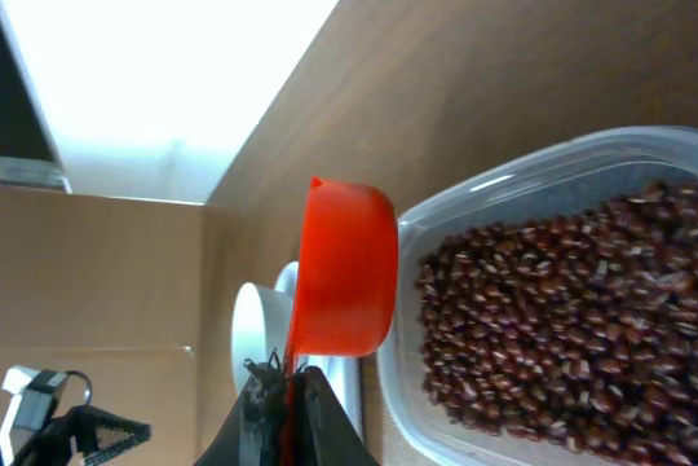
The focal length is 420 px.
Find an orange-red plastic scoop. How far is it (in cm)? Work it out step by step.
Location: (347, 278)
Edge pixels: (336, 354), (360, 185)
Span in pixels = sqrt((360 - 336)**2 + (354 - 185)**2) = 171 px
Actual span ~ 5.4 cm
Depth = focal length * actual span / span in pixels = 420 * 5.4 / 171 = 13.3 cm
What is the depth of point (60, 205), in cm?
110.2
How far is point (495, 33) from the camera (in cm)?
26.4
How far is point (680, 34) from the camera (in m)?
0.172
